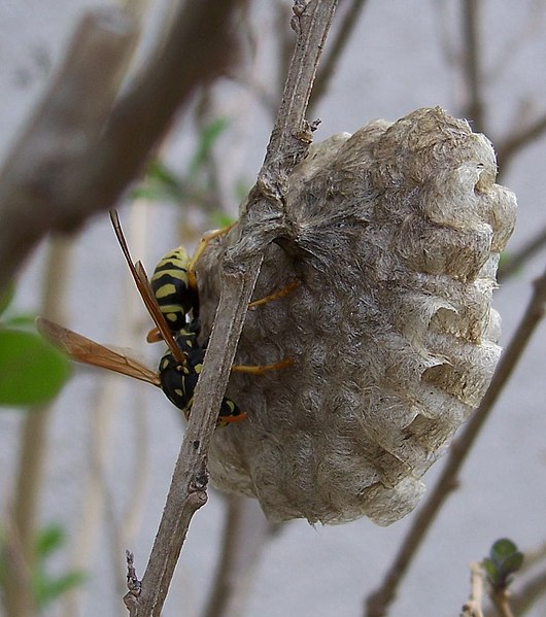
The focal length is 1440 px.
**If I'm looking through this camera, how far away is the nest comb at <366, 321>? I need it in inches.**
Approx. 4.3 in.

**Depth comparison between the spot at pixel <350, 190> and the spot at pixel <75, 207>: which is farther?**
The spot at pixel <75, 207>.

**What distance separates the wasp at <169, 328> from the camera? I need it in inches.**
Approx. 5.0 in.

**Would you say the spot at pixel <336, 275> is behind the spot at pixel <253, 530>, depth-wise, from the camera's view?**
No.

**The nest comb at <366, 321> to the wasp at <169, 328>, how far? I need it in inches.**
Approx. 1.0 in.

